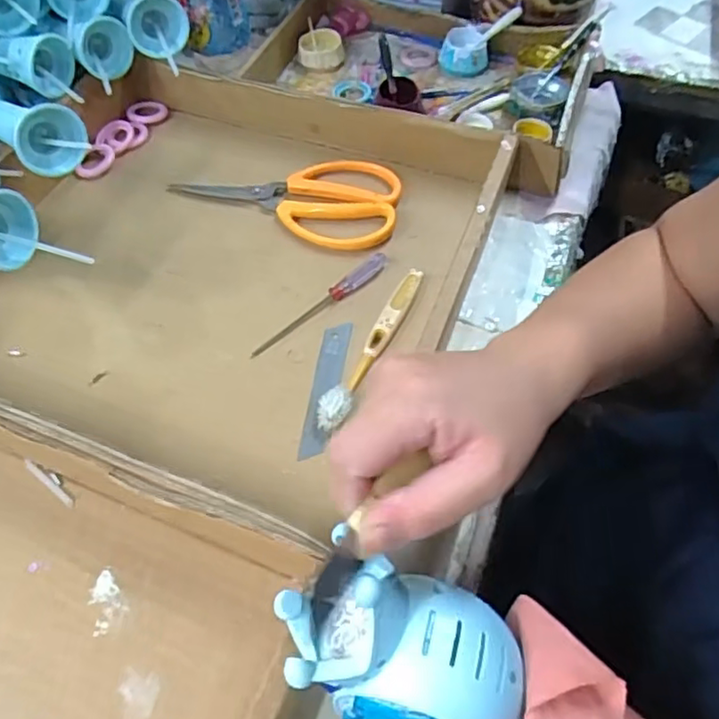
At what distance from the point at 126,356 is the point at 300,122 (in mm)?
258

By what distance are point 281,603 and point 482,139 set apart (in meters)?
0.367

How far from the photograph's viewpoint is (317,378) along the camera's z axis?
1.357 ft

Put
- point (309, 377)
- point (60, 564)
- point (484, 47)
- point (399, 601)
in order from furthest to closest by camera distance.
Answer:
point (484, 47) > point (309, 377) > point (60, 564) > point (399, 601)

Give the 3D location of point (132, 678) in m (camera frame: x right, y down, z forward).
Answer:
(-0.113, 0.156, 0.326)

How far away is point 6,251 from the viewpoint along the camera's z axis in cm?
39.1

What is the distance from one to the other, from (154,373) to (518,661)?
0.897 ft

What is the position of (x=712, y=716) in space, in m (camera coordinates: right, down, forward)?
(0.170, 0.170, 0.328)

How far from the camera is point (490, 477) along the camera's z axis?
248 millimetres

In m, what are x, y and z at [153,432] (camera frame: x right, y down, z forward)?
(-0.131, 0.045, 0.399)

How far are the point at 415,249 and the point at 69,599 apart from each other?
0.317 metres

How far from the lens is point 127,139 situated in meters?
0.542

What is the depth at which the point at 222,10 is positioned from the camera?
0.513m

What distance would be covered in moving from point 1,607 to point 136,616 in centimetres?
7.3

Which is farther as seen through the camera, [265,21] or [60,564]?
[265,21]

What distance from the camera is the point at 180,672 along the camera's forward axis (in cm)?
32.8

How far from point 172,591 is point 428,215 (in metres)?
0.324

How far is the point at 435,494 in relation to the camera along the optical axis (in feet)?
0.811

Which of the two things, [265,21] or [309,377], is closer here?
[309,377]

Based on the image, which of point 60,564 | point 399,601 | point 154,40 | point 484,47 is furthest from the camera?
point 484,47

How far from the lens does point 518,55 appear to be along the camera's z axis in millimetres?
593

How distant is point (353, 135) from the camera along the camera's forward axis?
51.9 centimetres
